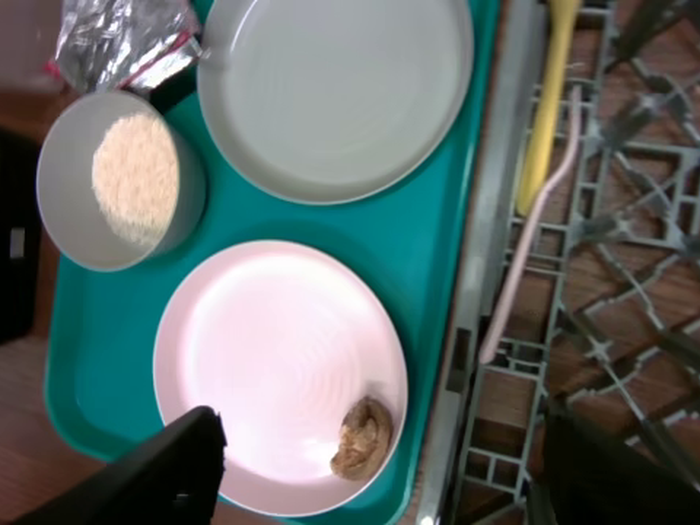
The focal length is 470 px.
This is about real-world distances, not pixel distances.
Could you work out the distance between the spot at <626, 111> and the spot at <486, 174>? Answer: 4.9 in
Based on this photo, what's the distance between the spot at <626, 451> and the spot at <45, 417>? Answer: 18.4 in
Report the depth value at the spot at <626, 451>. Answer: 2.7 in
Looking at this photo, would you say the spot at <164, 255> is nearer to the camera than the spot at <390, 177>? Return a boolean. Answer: false
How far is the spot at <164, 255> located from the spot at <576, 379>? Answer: 11.9 in
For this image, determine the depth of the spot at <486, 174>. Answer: 7.8 in
